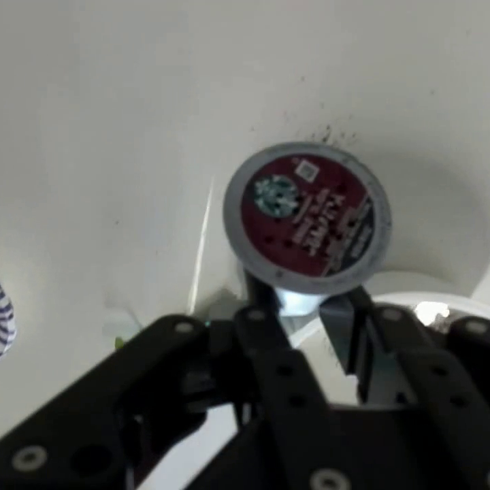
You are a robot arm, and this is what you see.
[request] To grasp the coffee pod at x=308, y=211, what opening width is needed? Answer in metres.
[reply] 0.046m
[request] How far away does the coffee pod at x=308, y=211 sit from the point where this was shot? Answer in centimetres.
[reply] 13.8cm
